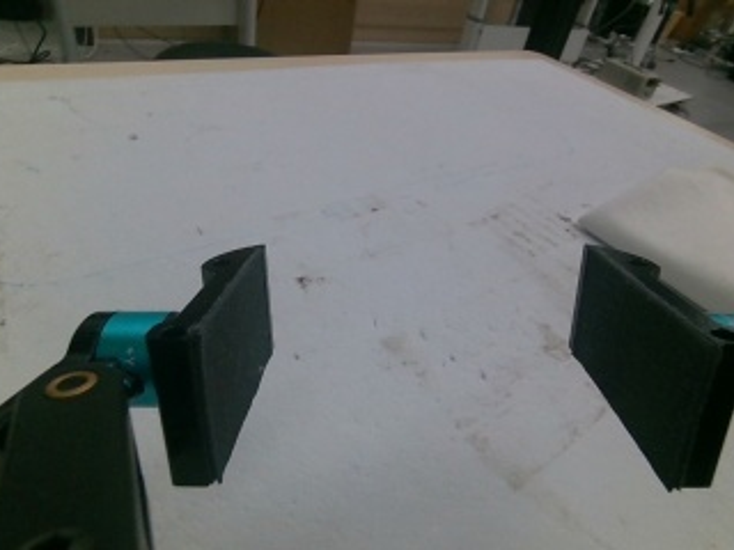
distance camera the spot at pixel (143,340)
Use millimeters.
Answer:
81 mm
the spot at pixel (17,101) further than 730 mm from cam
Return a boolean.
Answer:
false
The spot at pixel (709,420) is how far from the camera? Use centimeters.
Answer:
7.1 cm
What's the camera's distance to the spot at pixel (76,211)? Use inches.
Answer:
9.3 in
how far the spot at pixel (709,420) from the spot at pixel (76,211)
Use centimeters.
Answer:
25.3 cm
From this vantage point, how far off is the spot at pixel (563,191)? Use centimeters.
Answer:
34.6 cm
